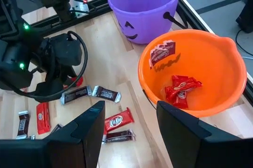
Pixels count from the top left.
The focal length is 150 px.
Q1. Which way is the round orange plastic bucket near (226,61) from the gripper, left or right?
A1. For the round orange plastic bucket near (226,61), it's right.

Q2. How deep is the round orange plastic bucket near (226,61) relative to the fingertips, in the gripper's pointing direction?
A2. It's 16.6 cm.

